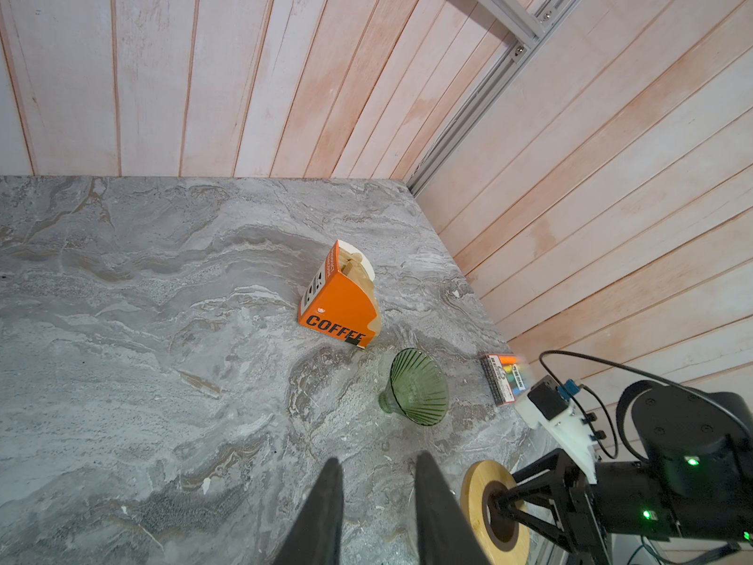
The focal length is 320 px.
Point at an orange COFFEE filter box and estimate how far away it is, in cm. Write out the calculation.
Location: (339, 304)
Endpoints: (331, 336), (364, 256)
Apparent size = sqrt((364 - 331)^2 + (336 - 256)^2) = 87 px
Real size ≈ 11.8 cm
Distance from the camera = focal length * real size / apparent size = 320 * 11.8 / 87 = 43.4 cm
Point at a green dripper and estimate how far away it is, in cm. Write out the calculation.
Location: (414, 395)
Endpoints: (407, 417), (430, 358)
Apparent size = sqrt((430 - 407)^2 + (417 - 358)^2) = 63 px
Real size ≈ 8.3 cm
Distance from the camera = focal length * real size / apparent size = 320 * 8.3 / 63 = 42.2 cm
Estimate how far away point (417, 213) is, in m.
0.79
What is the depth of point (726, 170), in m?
0.51
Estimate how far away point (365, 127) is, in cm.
60.1
